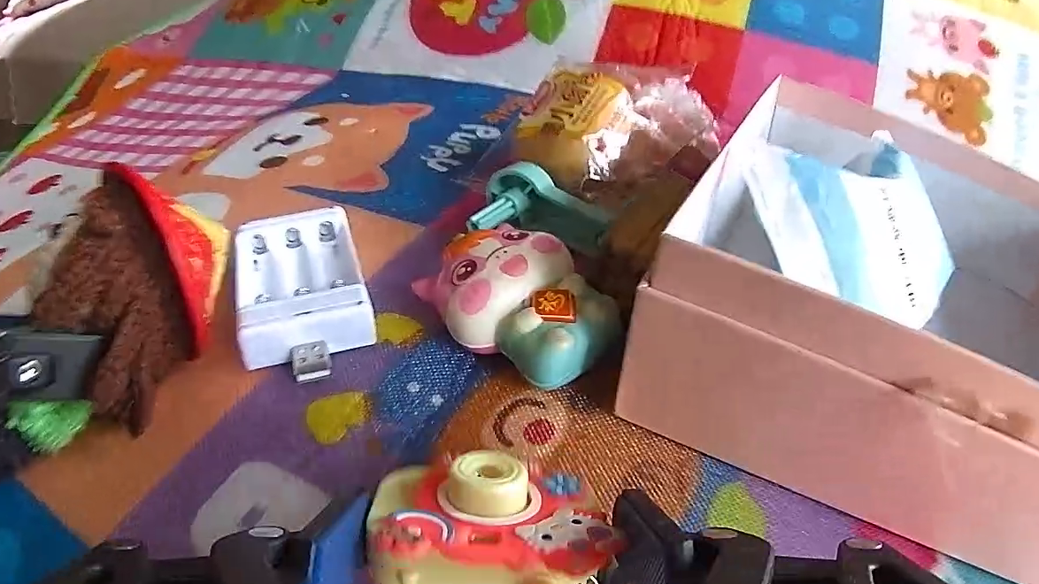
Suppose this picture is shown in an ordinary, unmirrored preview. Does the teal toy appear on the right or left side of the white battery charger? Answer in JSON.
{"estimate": "right"}
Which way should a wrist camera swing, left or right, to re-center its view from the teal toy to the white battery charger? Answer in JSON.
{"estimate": "left"}
